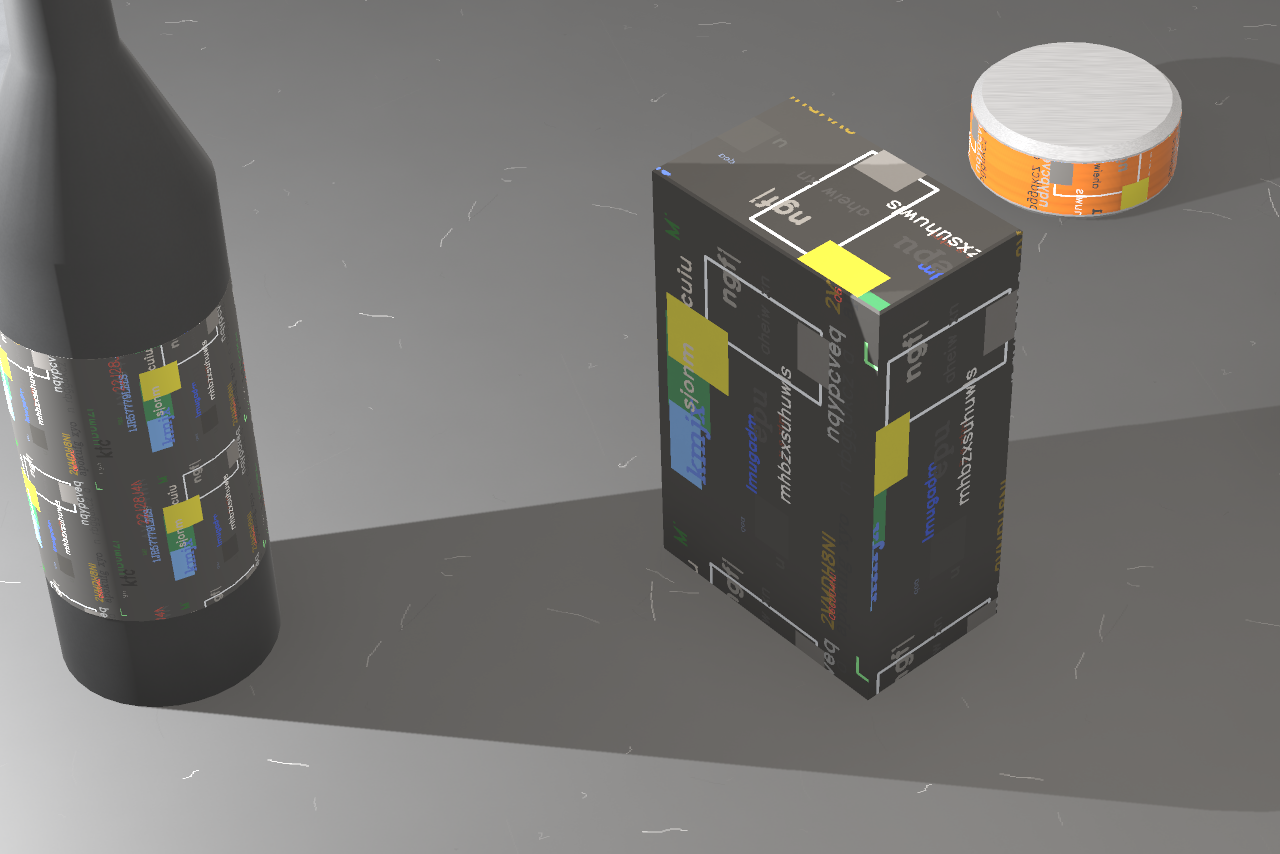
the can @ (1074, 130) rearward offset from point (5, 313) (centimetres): 27.8
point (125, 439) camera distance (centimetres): 91.1
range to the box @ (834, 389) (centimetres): 91.0
